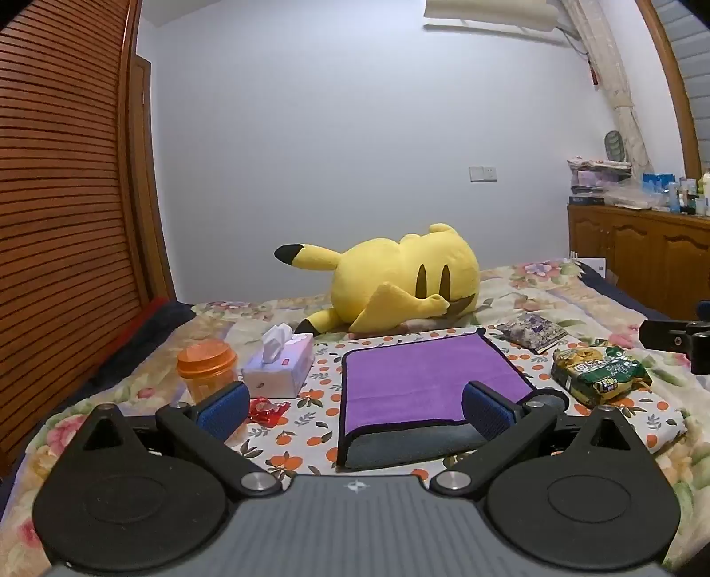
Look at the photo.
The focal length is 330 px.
(1) Not the pixel distance, the real one: how far is the surface at x=487, y=211 from the surface at x=157, y=187? I need it in cm.
Solution: Estimated: 203 centimetres.
(2) Not the pixel distance, the real one: how far is the surface at x=405, y=133 from the surface at x=457, y=52? I need it in cm.
Solution: Estimated: 68 centimetres.
(3) Not the pixel distance, the real one: how far is the surface at x=420, y=101 from the surface at x=299, y=254? I need it in cm.
Solution: Estimated: 140 centimetres.
(4) which is deeper the surface at x=157, y=187 or the surface at x=457, y=52
Solution: My answer is the surface at x=157, y=187.
(5) The surface at x=405, y=133: how much farther than the surface at x=299, y=254? I need it in cm.
Solution: It's 85 centimetres farther away.
(6) Figure out whether the surface at x=487, y=211 or the surface at x=94, y=235 is nearer the camera.
Solution: The surface at x=94, y=235 is closer.
(7) What's the camera depth reading for the surface at x=420, y=101? I need it in cm.
Solution: 159 centimetres.
